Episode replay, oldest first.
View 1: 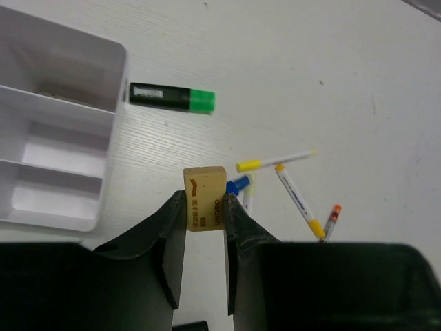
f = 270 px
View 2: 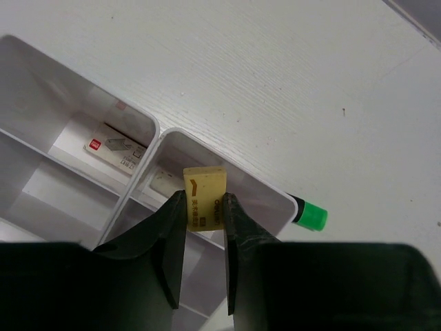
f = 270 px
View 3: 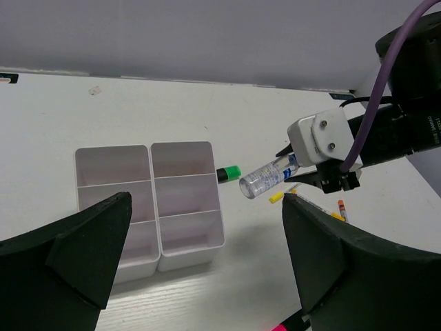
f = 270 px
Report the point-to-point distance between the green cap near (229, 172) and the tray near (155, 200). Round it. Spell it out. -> Twenty-one centimetres
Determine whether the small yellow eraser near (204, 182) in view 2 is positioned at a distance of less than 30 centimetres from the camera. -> Yes
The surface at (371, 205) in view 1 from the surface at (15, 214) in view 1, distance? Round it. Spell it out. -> Forty-eight centimetres
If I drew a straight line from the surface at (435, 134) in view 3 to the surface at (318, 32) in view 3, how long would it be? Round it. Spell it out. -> Sixty-one centimetres
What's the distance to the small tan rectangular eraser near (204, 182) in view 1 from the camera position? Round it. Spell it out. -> Fourteen centimetres
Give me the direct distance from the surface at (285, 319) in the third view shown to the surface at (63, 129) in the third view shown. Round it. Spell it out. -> Fifty-two centimetres
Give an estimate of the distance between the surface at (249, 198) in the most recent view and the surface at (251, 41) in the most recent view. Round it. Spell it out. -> Fifty-two centimetres
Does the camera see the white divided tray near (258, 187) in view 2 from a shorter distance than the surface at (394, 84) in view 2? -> Yes
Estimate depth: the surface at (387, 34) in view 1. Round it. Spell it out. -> Forty-eight centimetres
